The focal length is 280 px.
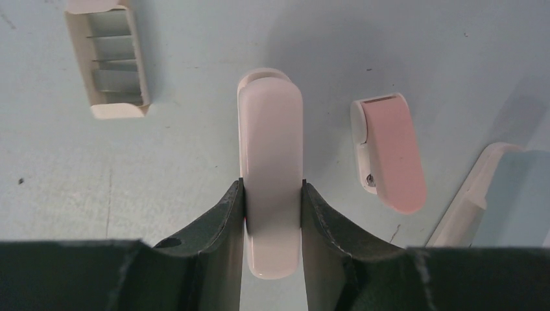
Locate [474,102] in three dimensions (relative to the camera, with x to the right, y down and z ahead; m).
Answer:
(0.128, -0.034, 0.180)

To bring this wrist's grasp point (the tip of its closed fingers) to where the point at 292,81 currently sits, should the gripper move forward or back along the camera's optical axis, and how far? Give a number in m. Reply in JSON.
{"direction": "forward", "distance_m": 0.024}

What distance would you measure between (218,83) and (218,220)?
0.349ft

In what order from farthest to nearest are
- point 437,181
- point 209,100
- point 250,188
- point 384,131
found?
1. point 437,181
2. point 209,100
3. point 384,131
4. point 250,188

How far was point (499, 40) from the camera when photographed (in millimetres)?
169

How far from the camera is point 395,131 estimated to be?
0.15m

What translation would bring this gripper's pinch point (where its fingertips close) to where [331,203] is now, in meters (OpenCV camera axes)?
(0.040, 0.017, 0.050)

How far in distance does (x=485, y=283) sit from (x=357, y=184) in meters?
0.17

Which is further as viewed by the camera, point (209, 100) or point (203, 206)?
point (203, 206)

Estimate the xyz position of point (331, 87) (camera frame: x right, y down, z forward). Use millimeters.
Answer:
(34, -42, 175)

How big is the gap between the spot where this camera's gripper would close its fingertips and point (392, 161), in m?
0.07

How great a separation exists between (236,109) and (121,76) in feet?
0.23

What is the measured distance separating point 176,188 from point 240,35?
108 mm

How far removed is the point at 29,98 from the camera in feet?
0.56

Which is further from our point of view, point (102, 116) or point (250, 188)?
point (102, 116)

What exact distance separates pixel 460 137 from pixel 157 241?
225 millimetres

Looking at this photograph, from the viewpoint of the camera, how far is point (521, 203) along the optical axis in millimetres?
158

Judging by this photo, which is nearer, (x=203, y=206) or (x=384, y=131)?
(x=384, y=131)

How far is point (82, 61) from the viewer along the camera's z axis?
0.16 meters

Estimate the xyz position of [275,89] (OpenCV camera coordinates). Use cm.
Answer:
(-0.1, -2.7, 11.5)

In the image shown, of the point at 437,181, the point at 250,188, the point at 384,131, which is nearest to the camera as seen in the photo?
the point at 250,188

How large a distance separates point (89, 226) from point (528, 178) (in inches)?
11.20

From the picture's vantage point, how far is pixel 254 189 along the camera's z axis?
0.13 m

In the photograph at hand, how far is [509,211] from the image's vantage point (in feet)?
0.53

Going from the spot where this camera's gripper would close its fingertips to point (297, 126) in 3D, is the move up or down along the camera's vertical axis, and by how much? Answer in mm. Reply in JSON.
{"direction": "up", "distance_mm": 29}

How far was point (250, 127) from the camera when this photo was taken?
0.12 metres

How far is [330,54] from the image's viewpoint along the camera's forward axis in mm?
169
